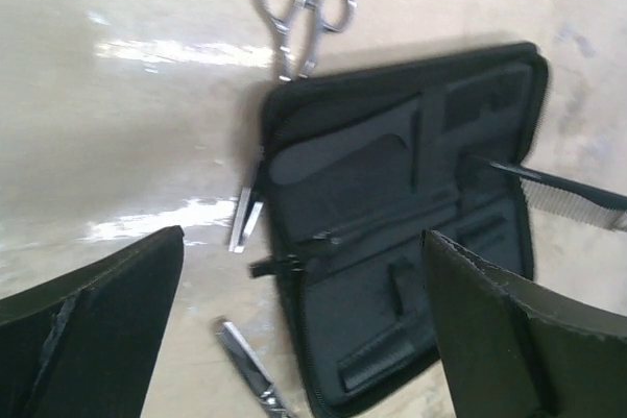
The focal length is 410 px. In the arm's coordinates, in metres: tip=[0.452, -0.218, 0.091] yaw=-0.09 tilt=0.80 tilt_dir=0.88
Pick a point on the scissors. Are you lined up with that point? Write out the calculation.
Scissors: at (249, 204)
Where the gripper would land if lowered straight down: (232, 191)
Gap right in the picture ~ 0.010 m
Gap up in the picture ~ -0.008 m
Picture right, in the arm's axes = (cos(yaw), sin(yaw)) = (cos(-0.09), sin(-0.09)) = (0.996, -0.090)
Picture up, in the arm's axes = (-sin(yaw), cos(yaw)) = (0.090, 0.996)
Move = gap right * picture right + gap up * picture up = 0.010 * (0.996, -0.090) + (-0.008) * (0.090, 0.996) = (0.009, -0.009) m
New position = tip + move = (0.452, -0.218) + (0.009, -0.009) = (0.461, -0.227) m
Length of the move = sqrt(0.009**2 + (-0.009)**2) = 0.013 m
Lined up (within 0.02 m)? 0.013 < 0.02, so yes
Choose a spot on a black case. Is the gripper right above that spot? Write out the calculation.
Black case: at (365, 147)
Where the gripper would land if lowered straight down: (232, 191)
Gap right in the picture ~ 0.073 m
Gap up in the picture ~ 0.021 m
Picture right, in the arm's axes = (cos(yaw), sin(yaw)) = (cos(-0.09), sin(-0.09)) = (0.996, -0.090)
Picture up, in the arm's axes = (-sin(yaw), cos(yaw)) = (0.090, 0.996)
Move = gap right * picture right + gap up * picture up = 0.073 * (0.996, -0.090) + 0.021 * (0.090, 0.996) = (0.075, 0.014) m
New position = tip + move = (0.452, -0.218) + (0.075, 0.014) = (0.527, -0.204) m
Length of the move = sqrt(0.075**2 + 0.014**2) = 0.076 m
Lined up (within 0.02 m)? 0.076 >= 0.02, so no
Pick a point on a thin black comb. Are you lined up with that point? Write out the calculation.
Thin black comb: at (595, 201)
Where the gripper would land if lowered straight down: (232, 191)
Gap right in the picture ~ 0.204 m
Gap up in the picture ~ -0.014 m
Picture right, in the arm's axes = (cos(yaw), sin(yaw)) = (cos(-0.09), sin(-0.09)) = (0.996, -0.090)
Picture up, in the arm's axes = (-sin(yaw), cos(yaw)) = (0.090, 0.996)
Move = gap right * picture right + gap up * picture up = 0.204 * (0.996, -0.090) + (-0.014) * (0.090, 0.996) = (0.202, -0.032) m
New position = tip + move = (0.452, -0.218) + (0.202, -0.032) = (0.654, -0.250) m
Length of the move = sqrt(0.202**2 + (-0.032)**2) = 0.205 m
Lined up (within 0.02 m)? 0.205 >= 0.02, so no
